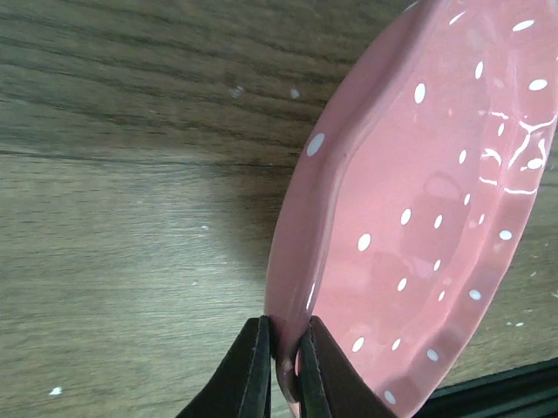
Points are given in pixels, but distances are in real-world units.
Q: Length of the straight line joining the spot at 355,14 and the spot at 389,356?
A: ~6.6 inches
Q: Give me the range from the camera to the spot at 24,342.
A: ~5.9 inches
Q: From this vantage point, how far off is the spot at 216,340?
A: ~7.3 inches
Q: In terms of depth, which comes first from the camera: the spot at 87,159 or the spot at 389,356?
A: The spot at 87,159
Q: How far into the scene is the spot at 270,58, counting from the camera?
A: ~5.6 inches
